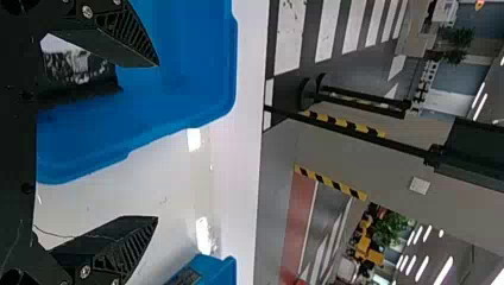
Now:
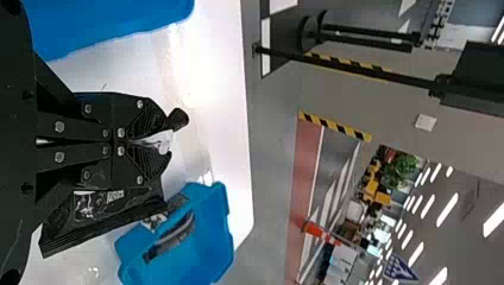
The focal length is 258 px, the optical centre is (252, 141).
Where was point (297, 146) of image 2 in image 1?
[291, 199]
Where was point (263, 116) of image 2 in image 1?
[260, 169]
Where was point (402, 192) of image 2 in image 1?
[394, 251]
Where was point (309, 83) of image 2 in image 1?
[306, 139]
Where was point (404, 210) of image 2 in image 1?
[397, 271]
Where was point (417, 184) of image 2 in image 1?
[410, 243]
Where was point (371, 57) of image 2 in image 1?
[365, 120]
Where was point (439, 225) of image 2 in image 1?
out of view
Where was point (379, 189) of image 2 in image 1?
[372, 246]
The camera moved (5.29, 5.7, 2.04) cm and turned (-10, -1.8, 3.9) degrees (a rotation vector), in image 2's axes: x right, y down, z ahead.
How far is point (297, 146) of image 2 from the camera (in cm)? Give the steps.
Match in image 1: (291, 199)
Lens distortion: small
With the camera's turn undone = (291, 199) rotated by (10, 1.8, -3.9) degrees = (301, 150)
Disparity in x = 301 - 297 = 4 px, too small to triangulate
Depth by eye: about 327.4 cm
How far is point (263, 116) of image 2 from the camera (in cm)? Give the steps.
Match in image 1: (260, 169)
Lens distortion: small
With the camera's turn undone = (260, 169) rotated by (10, 1.8, -3.9) degrees = (268, 123)
Disparity in y = 123 - 116 = 7 px, too small to triangulate
Depth by eye: about 229.9 cm
